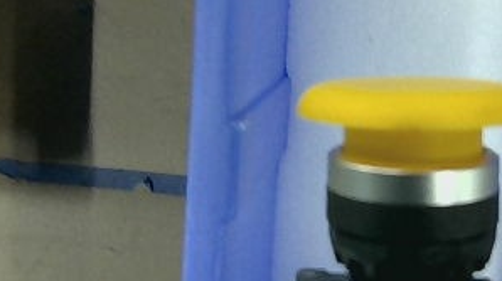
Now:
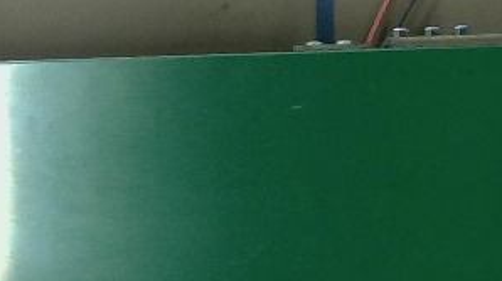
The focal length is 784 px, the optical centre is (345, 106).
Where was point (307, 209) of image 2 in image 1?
out of view
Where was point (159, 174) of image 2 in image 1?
out of view
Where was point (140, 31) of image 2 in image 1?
out of view
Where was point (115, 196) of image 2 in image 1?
out of view
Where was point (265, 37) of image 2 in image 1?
out of view
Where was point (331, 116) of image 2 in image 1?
out of view
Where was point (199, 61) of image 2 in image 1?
out of view
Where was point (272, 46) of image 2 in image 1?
out of view
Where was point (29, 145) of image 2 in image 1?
out of view
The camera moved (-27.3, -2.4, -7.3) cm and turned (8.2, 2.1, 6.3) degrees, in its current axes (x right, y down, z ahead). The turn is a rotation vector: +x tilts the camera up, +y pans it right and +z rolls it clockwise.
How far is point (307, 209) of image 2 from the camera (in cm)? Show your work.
In image 1: out of view, so can't triangulate
Estimated depth ≈ 36.3 cm
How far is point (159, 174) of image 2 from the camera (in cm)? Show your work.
In image 1: out of view, so can't triangulate
Estimated depth ≈ 36.3 cm
